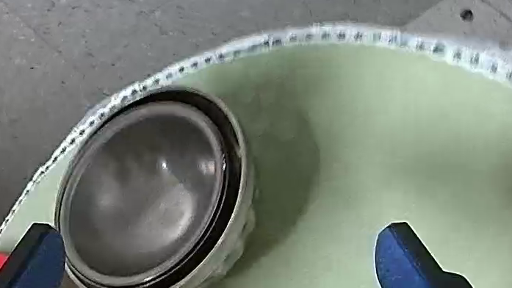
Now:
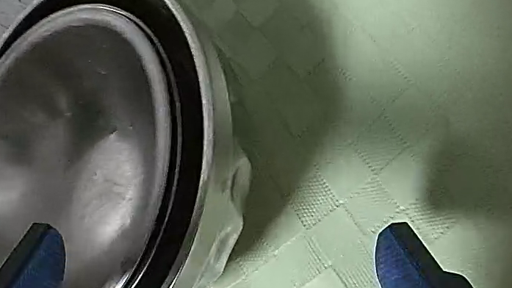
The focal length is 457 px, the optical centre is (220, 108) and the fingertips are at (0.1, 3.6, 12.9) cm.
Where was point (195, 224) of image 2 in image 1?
[217, 243]
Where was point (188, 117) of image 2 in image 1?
[230, 185]
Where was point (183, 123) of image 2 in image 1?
[227, 187]
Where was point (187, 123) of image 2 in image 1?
[229, 188]
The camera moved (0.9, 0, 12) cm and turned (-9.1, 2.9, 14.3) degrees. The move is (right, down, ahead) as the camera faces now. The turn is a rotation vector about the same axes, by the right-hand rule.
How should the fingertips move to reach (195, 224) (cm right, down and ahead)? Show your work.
Match in image 1: (217, 243)
Lens distortion: too large to triangulate
Depth by eye ≈ 12.9 cm
Right of the camera = (x − centre x) × depth ÷ focal length = (195 − 220) × 12.9 ÷ 457 = -0.7 cm
Down from the camera = (y − centre y) × depth ÷ focal length = (224 − 108) × 12.9 ÷ 457 = 3.3 cm
From the fingertips = (right, down, depth) − fingertips = (-0.7, 3.3, 12.9) − (0.1, 3.6, 12.9) = (-0.8, -0.3, 0.0) cm
Would the fingertips close on that exact spot? yes
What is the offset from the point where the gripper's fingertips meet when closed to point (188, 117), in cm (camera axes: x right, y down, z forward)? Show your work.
Match in image 1: (230, 185)
Lens distortion: too large to triangulate
Depth by eye ≈ 14.2 cm
Right of the camera = (x − centre x) × depth ÷ focal length = (188 − 220) × 14.2 ÷ 457 = -1.0 cm
Down from the camera = (y − centre y) × depth ÷ focal length = (117 − 108) × 14.2 ÷ 457 = 0.3 cm
From the fingertips = (right, down, depth) − fingertips = (-1.0, 0.3, 14.2) − (0.1, 3.6, 12.9) = (-1.1, -3.3, 1.3) cm
Would the fingertips close on that exact spot? no
